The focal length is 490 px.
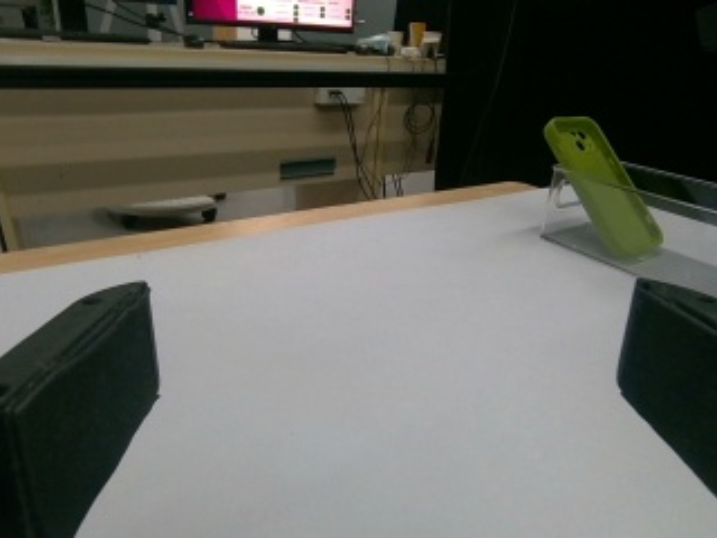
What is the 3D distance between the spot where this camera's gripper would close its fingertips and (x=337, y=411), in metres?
0.151

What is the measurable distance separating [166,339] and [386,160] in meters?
1.553

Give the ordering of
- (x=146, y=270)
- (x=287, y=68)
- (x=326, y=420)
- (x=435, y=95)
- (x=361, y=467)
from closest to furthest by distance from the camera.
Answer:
(x=361, y=467) < (x=326, y=420) < (x=146, y=270) < (x=287, y=68) < (x=435, y=95)

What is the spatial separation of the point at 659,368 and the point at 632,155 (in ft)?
3.924

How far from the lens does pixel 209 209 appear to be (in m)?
2.087

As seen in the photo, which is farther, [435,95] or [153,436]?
[435,95]

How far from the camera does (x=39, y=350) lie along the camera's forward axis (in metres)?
0.063

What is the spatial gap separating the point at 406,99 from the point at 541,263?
1377 mm

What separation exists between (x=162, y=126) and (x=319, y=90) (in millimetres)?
496

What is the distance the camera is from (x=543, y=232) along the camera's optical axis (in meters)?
0.505

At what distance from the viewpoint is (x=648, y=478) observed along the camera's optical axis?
8.89 inches

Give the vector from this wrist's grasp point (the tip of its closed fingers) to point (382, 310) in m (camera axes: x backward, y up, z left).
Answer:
(-0.233, -0.022, -0.012)

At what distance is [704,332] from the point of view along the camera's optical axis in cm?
7.8

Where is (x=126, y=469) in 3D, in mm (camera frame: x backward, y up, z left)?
(-204, -87, 100)

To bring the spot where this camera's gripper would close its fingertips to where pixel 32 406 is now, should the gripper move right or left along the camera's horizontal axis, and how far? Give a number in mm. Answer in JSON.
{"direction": "left", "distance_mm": 42}

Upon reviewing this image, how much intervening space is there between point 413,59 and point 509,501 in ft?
5.276

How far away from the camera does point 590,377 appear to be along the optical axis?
293mm

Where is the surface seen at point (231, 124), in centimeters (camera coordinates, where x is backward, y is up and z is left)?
(-144.1, 43.4, 38.1)

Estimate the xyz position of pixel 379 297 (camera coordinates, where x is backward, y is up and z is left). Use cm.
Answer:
(-36.5, -2.1, -1.5)

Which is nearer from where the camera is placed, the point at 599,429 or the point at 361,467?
the point at 361,467

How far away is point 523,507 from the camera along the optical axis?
20.6 centimetres

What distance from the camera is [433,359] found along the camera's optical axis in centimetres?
29.7

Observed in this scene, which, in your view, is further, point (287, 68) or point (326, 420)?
point (287, 68)

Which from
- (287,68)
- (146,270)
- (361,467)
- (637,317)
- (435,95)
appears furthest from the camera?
(435,95)

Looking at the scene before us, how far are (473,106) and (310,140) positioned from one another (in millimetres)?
526

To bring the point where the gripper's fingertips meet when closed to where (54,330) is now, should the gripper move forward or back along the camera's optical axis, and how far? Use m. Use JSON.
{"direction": "back", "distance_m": 0.045}

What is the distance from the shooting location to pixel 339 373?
10.98 inches
